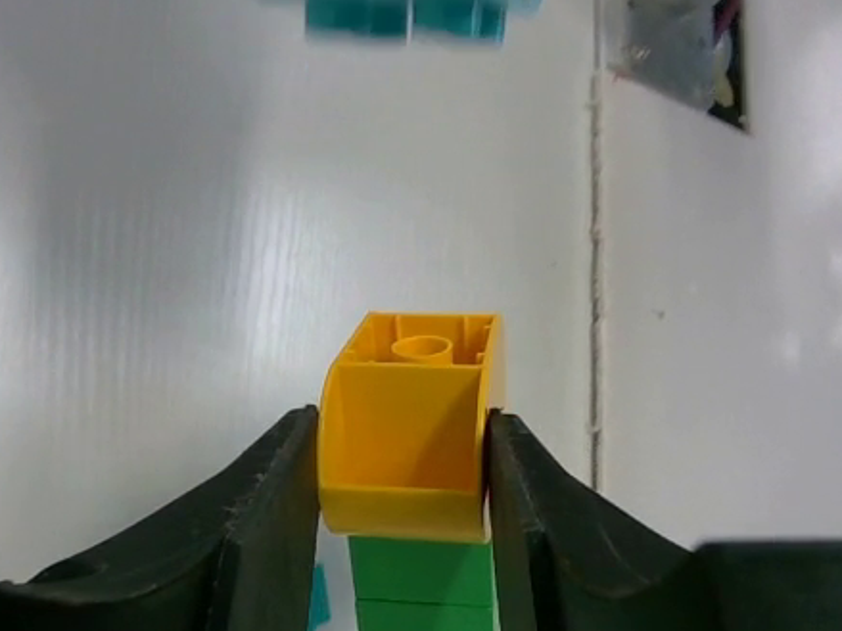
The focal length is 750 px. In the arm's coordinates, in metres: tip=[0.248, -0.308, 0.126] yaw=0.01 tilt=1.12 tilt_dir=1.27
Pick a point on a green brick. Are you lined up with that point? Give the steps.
Green brick: pixel (396, 568)
Going straight down, the gripper lands at: (404, 431)
Gap right in the picture ≈ 0.005 m
Gap up in the picture ≈ -0.027 m
Picture right, in the arm's axes = (cos(yaw), sin(yaw)) = (cos(0.01), sin(0.01)) = (1.000, 0.010)
Picture up, in the arm's axes = (-sin(yaw), cos(yaw)) = (-0.010, 1.000)
Move = gap right × picture right + gap up × picture up = 0.005 × (1.000, 0.010) + (-0.027) × (-0.010, 1.000) = (0.005, -0.027) m
New position = tip + move = (0.248, -0.308) + (0.005, -0.027) = (0.253, -0.335) m
Distance to move = √(0.005² + (-0.027)²) = 0.027 m
Lined up (within 0.02 m)? 0.027 ≥ 0.02, so no
